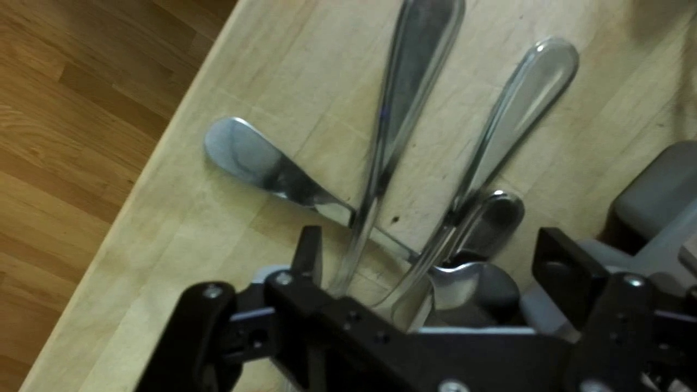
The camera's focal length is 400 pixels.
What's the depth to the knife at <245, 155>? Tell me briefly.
The range from the camera to the knife at <245, 155> is 6.0 in.

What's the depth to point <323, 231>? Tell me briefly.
The range from the camera to point <323, 231> is 6.7 in.

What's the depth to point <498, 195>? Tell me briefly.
The range from the camera to point <498, 195> is 6.8 in.

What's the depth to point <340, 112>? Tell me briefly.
The range from the camera to point <340, 112> is 6.0 in.

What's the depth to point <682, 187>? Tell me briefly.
The range from the camera to point <682, 187> is 5.9 in.

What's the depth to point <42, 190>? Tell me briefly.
The range from the camera to point <42, 190> is 41.3 in.

